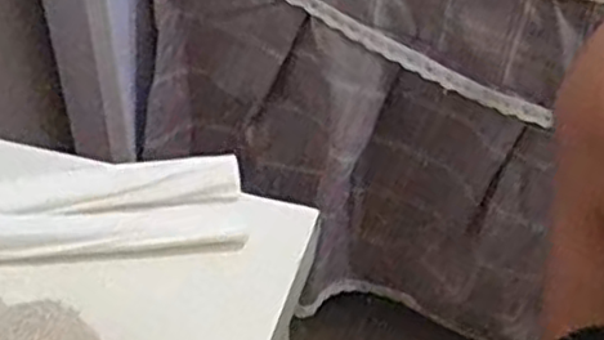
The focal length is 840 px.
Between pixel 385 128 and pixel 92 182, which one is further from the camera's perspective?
pixel 385 128

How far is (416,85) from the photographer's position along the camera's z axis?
636mm

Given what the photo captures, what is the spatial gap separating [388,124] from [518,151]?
0.107 metres

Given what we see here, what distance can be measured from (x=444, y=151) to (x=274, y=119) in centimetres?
14.3

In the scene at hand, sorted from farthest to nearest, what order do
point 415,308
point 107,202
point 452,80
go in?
point 415,308 > point 452,80 > point 107,202

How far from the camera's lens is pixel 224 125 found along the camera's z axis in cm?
71.8

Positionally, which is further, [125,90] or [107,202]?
[125,90]

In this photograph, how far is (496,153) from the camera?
657mm

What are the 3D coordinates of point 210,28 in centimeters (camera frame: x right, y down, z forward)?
(-7.0, -10.9, 65.9)

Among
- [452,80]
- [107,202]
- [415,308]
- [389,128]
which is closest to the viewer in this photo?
[107,202]

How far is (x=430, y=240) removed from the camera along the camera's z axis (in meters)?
0.749

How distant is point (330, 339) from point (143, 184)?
0.494 meters

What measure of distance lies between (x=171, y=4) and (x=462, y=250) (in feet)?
1.071

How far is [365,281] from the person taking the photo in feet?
2.598

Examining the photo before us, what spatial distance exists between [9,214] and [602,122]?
30.8 centimetres

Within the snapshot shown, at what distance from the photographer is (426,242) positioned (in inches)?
29.67

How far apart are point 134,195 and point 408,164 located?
1.163ft

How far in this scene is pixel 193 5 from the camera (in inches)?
25.48

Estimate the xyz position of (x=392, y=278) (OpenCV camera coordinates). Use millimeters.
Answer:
(86, 103, 790)

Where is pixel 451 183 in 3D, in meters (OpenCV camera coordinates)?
(0.126, 0.011, 0.700)

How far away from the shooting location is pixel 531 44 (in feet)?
1.940

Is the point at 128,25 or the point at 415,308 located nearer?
the point at 128,25

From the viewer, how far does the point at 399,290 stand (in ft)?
2.605
